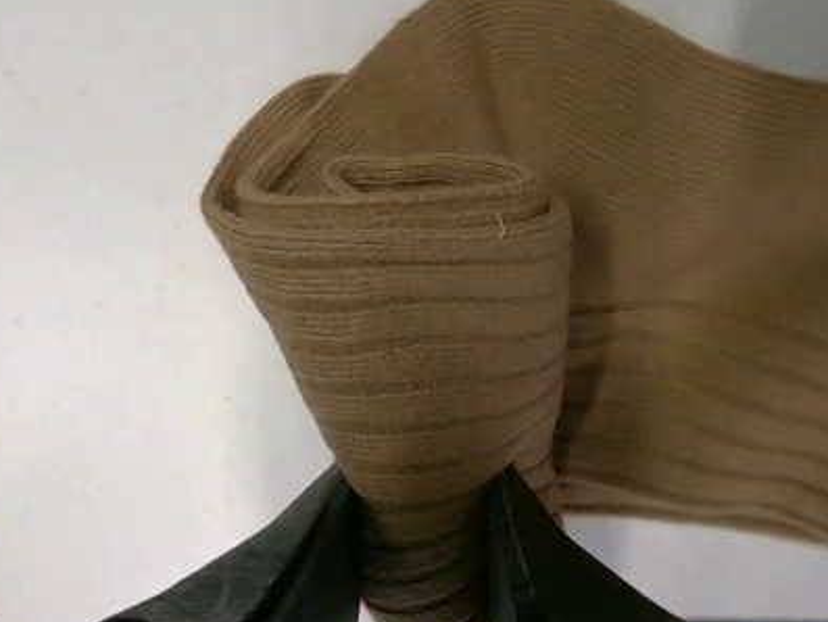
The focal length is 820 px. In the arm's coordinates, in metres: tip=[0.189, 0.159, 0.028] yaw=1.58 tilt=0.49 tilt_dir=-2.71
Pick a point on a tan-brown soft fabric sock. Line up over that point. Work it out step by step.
Tan-brown soft fabric sock: at (530, 138)
Where the gripper would land: (423, 477)
Offset right in the picture ≈ 0.016 m
Offset up in the picture ≈ 0.058 m
Picture right, in the arm's axes = (cos(yaw), sin(yaw)) = (cos(1.58), sin(1.58)) = (-0.009, 1.000)
Picture up, in the arm's axes = (-sin(yaw), cos(yaw)) = (-1.000, -0.009)
Move = offset right × picture right + offset up × picture up = 0.016 × (-0.009, 1.000) + 0.058 × (-1.000, -0.009) = (-0.058, 0.015) m
Target = tip + move = (0.189, 0.159) + (-0.058, 0.015) = (0.131, 0.174) m
Distance to move = √((-0.058)² + 0.015²) = 0.060 m
Lined up before moving (within 0.02 m)? 0.060 ≥ 0.02, so no
